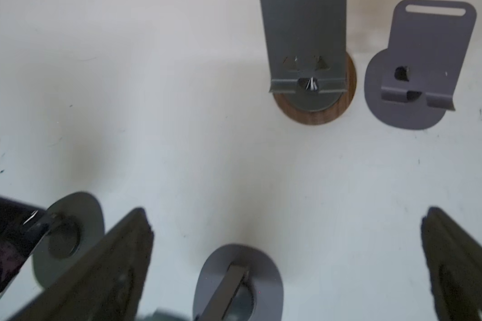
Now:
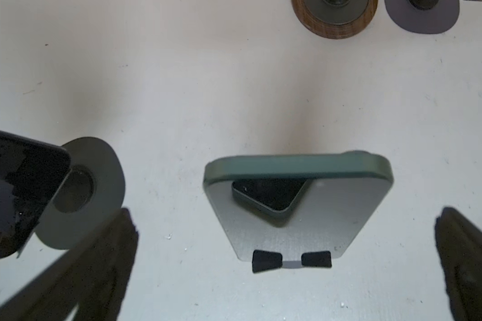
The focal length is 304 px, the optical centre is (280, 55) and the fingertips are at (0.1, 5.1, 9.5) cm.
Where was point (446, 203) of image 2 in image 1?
out of view
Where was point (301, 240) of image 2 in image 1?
out of view
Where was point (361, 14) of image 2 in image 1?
[334, 102]
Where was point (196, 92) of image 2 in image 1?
[174, 163]
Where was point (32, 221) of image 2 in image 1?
[17, 268]
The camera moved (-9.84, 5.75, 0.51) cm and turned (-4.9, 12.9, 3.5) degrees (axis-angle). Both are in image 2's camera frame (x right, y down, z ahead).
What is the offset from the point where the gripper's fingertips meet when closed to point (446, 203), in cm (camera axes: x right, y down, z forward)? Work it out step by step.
In image 1: out of view, so can't triangulate
Depth by eye ≈ 27.6 cm
Right of the camera ≈ 15.0 cm
Down from the camera ≈ 12.5 cm
From the fingertips = (right, down, depth) - fingertips = (15.0, 12.5, 27.6) - (0.1, 5.1, 9.5) = (14.9, 7.4, 18.1) cm
Would closing now pinch that exact spot? no
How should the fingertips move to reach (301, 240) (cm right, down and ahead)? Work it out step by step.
In image 1: out of view, so can't triangulate
Depth by eye ≈ 17.6 cm
Right of the camera ≈ 1.2 cm
Down from the camera ≈ 10.0 cm
From the fingertips = (right, down, depth) - fingertips = (1.2, 10.0, 17.6) - (0.1, 5.1, 9.5) = (1.1, 4.9, 8.1) cm
Would closing now pinch that exact spot? no
